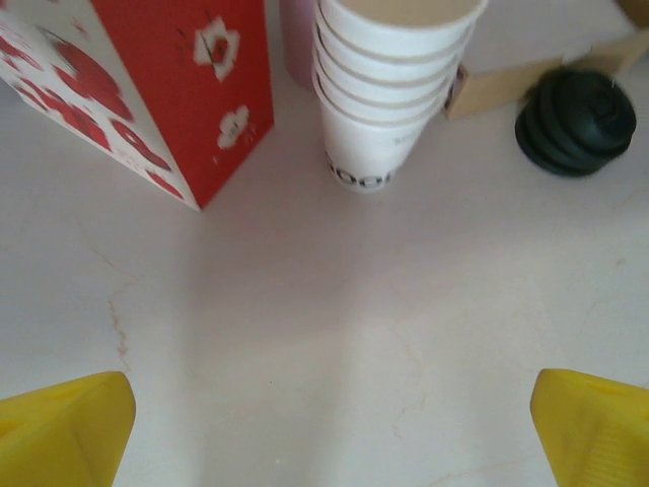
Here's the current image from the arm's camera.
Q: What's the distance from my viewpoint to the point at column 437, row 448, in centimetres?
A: The point at column 437, row 448 sits about 27.8 centimetres away.
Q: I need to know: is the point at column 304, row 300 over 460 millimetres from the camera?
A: nope
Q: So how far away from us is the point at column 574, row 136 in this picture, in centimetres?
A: Its depth is about 32.5 centimetres.
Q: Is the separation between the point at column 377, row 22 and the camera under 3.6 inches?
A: nope
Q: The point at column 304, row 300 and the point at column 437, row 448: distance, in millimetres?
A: Roughly 142 millimetres.
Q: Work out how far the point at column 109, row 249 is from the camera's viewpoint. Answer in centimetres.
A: It's roughly 32.2 centimetres from the lens.
